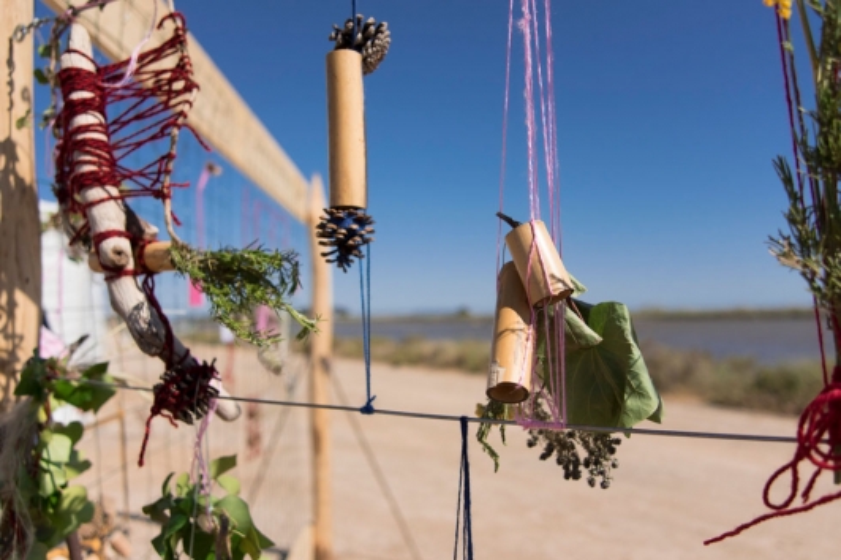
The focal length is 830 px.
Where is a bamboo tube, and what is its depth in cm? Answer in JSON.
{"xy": [346, 130], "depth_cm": 56.0}
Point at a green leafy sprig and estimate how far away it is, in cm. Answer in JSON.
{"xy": [244, 287], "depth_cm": 58.7}
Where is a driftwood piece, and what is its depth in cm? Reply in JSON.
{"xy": [122, 245], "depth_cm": 62.1}
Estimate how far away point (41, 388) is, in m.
0.678
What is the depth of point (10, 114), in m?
0.699
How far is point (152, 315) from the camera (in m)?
0.619
